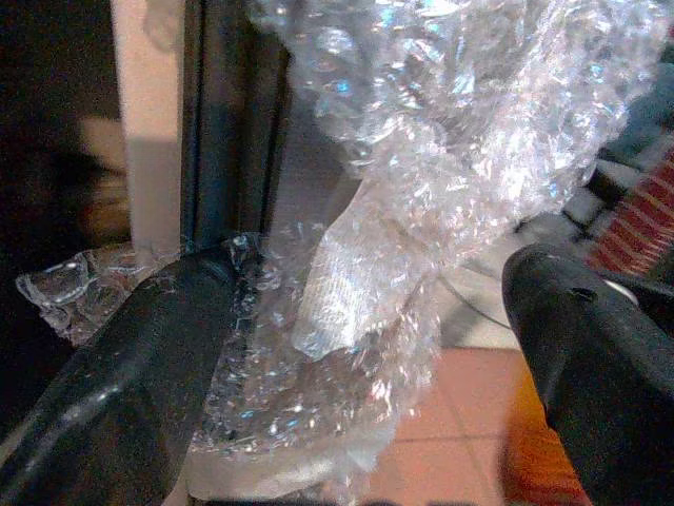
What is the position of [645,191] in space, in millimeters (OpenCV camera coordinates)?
(757, -151, 1056)

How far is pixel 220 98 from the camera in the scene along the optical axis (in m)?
0.084

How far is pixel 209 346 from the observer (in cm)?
8.3

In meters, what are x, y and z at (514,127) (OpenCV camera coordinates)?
(0.046, -0.033, 0.111)

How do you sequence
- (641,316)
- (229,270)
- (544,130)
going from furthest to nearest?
(544,130)
(229,270)
(641,316)

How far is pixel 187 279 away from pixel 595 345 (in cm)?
6.9

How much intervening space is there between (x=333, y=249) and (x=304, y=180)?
0.018 meters

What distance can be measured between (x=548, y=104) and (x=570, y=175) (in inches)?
0.94

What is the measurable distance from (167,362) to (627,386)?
0.068 metres

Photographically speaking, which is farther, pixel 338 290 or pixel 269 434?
pixel 269 434

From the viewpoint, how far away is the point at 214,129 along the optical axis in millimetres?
88

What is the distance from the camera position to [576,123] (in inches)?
4.81

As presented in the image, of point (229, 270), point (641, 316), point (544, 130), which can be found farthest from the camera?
point (544, 130)

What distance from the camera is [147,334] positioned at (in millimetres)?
65

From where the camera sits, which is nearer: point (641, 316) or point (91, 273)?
point (641, 316)

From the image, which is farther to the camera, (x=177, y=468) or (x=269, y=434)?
(x=269, y=434)

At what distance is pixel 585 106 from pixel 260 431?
0.136 m

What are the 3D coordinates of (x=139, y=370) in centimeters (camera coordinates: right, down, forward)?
(-2.8, 1.7, 6.1)

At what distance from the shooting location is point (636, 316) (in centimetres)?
6.8

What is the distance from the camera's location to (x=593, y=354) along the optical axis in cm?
6.7

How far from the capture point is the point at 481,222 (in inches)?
4.46

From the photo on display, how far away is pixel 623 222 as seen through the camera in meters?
1.110
